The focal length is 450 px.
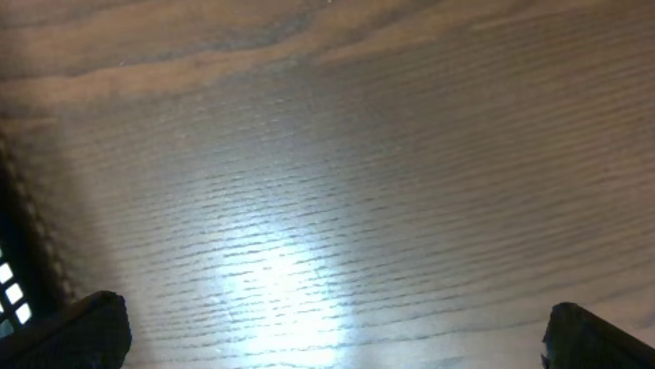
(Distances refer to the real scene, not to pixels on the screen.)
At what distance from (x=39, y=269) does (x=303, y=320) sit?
15.5cm

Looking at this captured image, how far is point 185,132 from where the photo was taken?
232 millimetres

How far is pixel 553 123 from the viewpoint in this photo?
0.719ft

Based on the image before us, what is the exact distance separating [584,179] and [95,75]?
25.5 cm

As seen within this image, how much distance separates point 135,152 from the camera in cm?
23.7

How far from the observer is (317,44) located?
0.215 meters

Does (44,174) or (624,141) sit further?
(44,174)

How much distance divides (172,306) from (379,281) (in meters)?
0.121

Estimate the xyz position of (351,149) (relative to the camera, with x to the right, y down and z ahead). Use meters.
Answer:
(0.012, -0.018, 0.229)

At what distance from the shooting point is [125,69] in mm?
223

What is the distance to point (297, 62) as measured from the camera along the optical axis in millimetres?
218

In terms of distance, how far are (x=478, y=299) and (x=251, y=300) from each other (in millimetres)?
129

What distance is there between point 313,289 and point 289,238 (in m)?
0.033

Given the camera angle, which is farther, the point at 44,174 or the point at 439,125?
the point at 44,174

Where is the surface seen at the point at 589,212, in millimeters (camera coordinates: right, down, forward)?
(138, 15, 232)

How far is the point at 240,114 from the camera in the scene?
22.7 centimetres

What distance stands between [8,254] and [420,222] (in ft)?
0.732

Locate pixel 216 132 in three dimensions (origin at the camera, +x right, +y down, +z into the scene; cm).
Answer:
(-5.7, -2.7, 23.1)

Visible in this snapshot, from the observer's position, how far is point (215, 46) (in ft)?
0.714

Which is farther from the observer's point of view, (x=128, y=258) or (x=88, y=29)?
(x=128, y=258)

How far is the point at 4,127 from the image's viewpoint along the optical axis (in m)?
0.236
